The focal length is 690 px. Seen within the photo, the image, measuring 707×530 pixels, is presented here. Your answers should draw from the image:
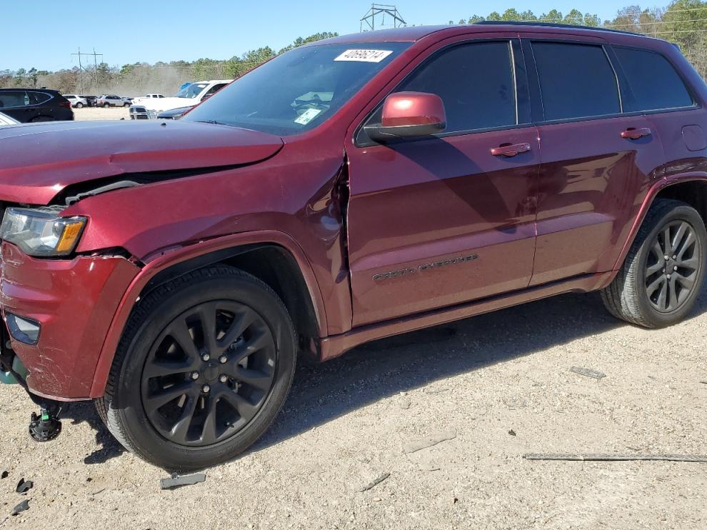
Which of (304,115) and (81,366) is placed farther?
(304,115)

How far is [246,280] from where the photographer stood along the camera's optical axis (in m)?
2.95

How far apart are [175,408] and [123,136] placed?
125 cm

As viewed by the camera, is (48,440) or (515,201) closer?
(48,440)

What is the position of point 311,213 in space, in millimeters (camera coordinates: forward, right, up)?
(3045, -189, 226)

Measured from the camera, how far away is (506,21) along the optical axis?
395cm

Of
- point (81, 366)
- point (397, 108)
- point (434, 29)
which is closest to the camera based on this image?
point (81, 366)

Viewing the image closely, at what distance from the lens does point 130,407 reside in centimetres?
276

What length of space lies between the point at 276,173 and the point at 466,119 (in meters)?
1.22

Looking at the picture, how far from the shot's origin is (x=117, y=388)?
2713 mm

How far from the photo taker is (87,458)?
310 centimetres

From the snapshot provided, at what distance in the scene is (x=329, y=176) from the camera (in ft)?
10.2

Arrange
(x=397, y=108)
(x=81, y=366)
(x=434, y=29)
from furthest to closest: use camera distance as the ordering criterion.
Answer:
1. (x=434, y=29)
2. (x=397, y=108)
3. (x=81, y=366)

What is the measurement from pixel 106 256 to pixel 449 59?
2.10 m

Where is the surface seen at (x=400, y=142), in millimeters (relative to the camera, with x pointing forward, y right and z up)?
(3341, 229, 594)

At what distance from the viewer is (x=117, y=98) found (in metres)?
67.3

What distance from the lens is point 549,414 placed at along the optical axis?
3579 millimetres

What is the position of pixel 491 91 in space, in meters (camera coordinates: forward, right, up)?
(3.80, 0.76, 0.95)

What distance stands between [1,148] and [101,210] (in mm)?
704

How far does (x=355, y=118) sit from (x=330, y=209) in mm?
476

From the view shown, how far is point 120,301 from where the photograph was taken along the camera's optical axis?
2.59 m

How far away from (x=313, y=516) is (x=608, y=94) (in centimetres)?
313

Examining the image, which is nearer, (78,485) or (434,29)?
(78,485)
